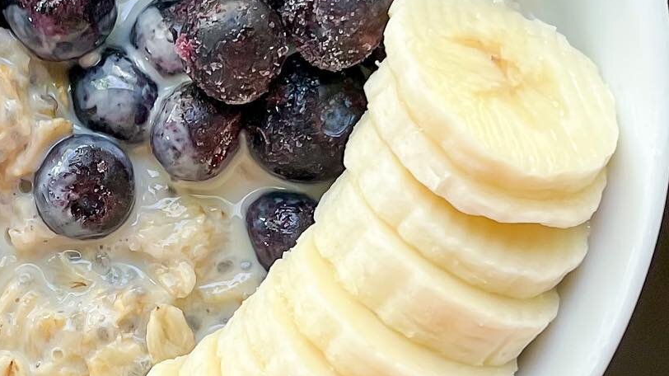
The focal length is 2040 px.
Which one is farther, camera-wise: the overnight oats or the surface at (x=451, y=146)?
Probably the overnight oats.
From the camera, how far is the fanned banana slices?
Looks like 25.5 centimeters.
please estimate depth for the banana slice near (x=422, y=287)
Depth: 25.1 centimeters.
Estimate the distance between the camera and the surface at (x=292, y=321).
Roughly 25.8 centimeters.
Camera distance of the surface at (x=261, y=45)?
27.1 centimeters, roughly.
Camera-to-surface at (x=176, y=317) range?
Approximately 28.2 centimeters.
